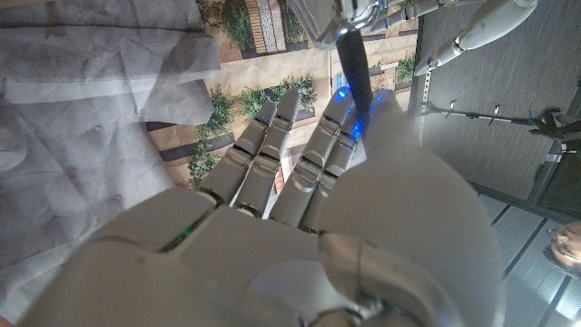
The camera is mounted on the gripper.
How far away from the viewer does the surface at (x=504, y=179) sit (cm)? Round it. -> 154 centimeters or so.
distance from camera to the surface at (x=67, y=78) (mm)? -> 384 millimeters from the camera.
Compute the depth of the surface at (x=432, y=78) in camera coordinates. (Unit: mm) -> Its depth is about 1643 millimeters.
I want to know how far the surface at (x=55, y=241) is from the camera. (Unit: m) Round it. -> About 0.44 meters from the camera.
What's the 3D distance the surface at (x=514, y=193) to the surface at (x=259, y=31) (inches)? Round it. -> Around 81 inches, point to point.
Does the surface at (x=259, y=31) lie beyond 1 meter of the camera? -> No.
